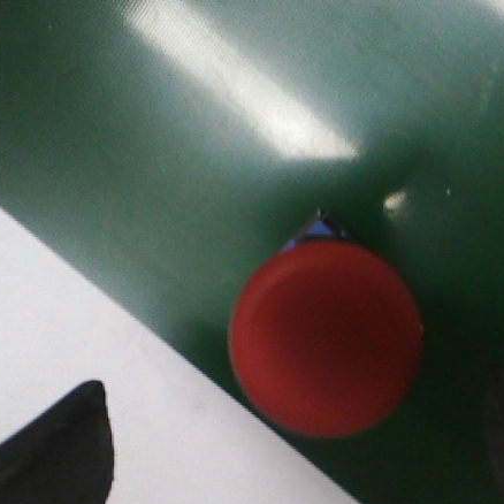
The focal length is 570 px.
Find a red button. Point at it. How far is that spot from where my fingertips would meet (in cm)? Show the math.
Where the fingertips would meet: at (306, 418), depth ≈ 11.7 cm
Red button: at (327, 330), depth ≈ 11.0 cm
Forward = object depth − fingertip depth = 11.0 − 11.7 = -0.7 cm
Right of the fingertips ≈ 0.4 cm
Down from the fingertips ≈ -1.9 cm
Straight-line distance = √(forward² + right² + down²) = √((-0.7)² + 0.4² + (-1.9)²) = 2.1 cm
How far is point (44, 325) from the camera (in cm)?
27.2
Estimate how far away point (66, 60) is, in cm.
18.5
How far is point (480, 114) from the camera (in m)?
0.174
